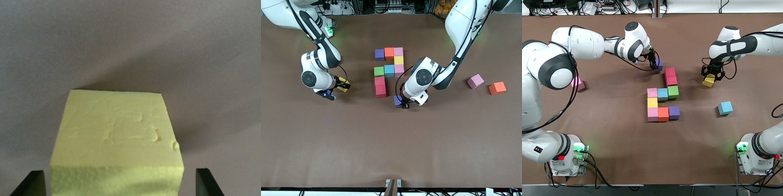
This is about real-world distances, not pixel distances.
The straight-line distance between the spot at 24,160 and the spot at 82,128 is 0.088 m.
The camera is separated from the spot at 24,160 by 0.194 m.
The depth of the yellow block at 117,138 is 0.128 m.
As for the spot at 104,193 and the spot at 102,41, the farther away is the spot at 102,41.
